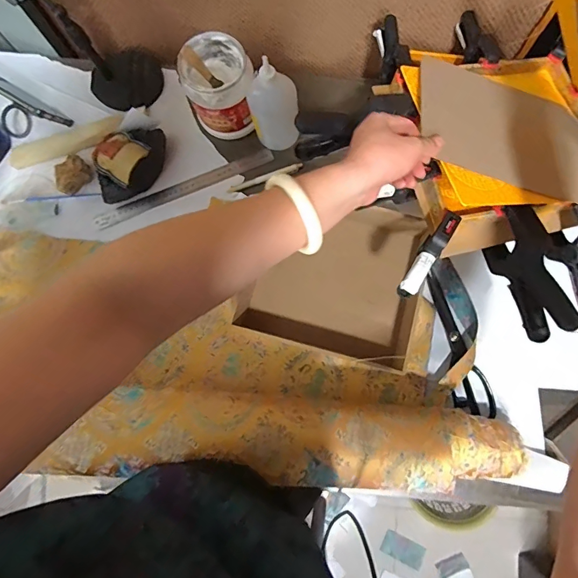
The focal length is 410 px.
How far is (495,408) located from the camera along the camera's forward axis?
24.45 inches

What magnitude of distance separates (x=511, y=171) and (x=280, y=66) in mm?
509

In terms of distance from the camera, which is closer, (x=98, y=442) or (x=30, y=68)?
(x=98, y=442)

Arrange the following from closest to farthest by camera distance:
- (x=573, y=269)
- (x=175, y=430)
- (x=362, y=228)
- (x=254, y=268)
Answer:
(x=254, y=268) < (x=573, y=269) < (x=175, y=430) < (x=362, y=228)

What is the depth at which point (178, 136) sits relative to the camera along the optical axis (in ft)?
2.366

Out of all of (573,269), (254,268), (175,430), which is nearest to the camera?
(254,268)

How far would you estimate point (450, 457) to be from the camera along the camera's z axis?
0.539 meters

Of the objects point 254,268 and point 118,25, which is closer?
point 254,268

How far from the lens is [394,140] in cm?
36.9

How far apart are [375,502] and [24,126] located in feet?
4.353

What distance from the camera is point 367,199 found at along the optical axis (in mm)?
386

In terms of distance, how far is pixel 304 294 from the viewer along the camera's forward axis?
675 millimetres

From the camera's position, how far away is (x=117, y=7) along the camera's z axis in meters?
0.692

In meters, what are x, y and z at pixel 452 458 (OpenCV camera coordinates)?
(0.214, 0.217, 0.539)

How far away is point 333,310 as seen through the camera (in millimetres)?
675

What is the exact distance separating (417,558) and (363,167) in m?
1.269

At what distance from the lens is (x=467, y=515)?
3.450 ft

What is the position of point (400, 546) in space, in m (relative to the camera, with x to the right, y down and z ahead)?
(0.330, 0.737, 1.247)

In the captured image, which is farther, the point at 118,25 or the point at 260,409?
the point at 118,25

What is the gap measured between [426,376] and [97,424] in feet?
1.531

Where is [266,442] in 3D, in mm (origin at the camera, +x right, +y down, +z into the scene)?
(-26, 197, 563)

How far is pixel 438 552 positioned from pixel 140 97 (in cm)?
142.2

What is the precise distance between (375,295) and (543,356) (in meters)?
0.276
